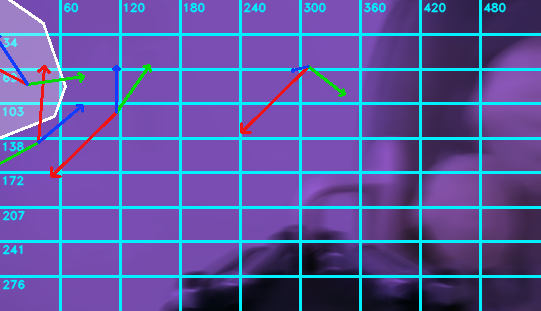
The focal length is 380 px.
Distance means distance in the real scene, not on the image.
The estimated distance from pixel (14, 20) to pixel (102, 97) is 5.4in.
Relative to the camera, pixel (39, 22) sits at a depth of 18.1in.
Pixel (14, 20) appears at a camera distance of 18.1in.
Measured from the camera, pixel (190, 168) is 19.2in away.
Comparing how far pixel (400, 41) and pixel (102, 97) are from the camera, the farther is pixel (102, 97).
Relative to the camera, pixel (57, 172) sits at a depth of 19.4in.
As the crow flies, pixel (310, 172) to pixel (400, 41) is 10.4in.
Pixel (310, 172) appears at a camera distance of 19.2in.
